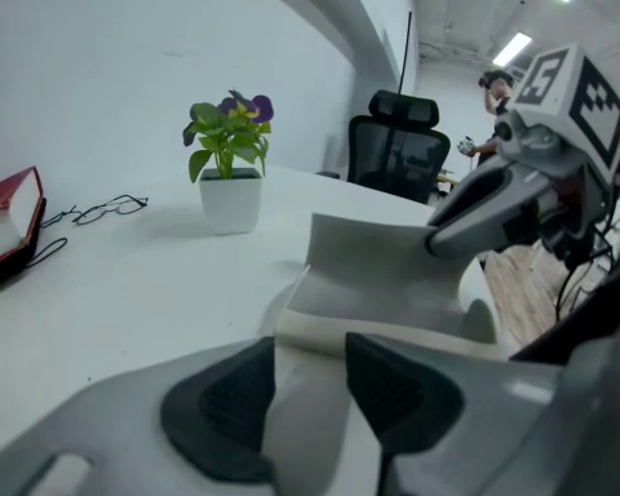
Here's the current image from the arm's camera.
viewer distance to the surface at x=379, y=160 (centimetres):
89.4
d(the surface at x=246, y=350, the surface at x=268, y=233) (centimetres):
15.5
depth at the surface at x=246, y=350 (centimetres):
9.0
